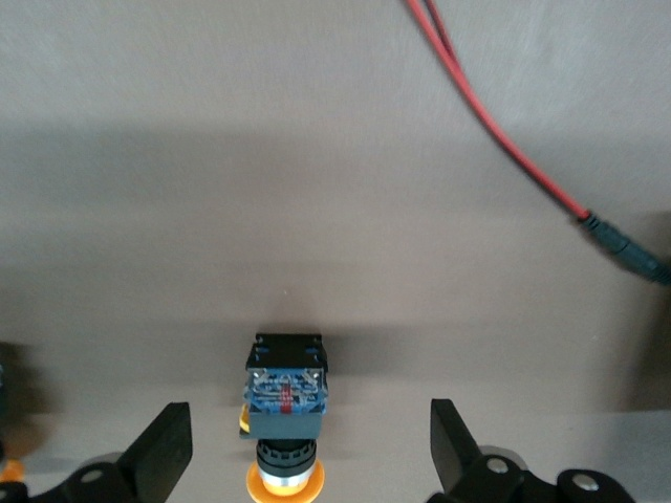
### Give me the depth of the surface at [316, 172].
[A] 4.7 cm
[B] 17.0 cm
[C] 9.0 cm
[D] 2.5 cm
[B]

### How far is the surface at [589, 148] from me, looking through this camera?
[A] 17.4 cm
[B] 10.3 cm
[A]

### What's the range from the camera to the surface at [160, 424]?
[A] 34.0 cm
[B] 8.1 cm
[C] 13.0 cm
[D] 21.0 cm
[C]

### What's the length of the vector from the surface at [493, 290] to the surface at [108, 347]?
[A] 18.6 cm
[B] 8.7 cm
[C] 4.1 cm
[A]

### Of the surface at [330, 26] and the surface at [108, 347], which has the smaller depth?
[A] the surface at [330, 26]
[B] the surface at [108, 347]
[A]

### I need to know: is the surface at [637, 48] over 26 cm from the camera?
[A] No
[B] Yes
[A]

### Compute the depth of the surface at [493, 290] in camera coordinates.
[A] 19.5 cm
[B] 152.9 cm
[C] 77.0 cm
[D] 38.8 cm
[A]

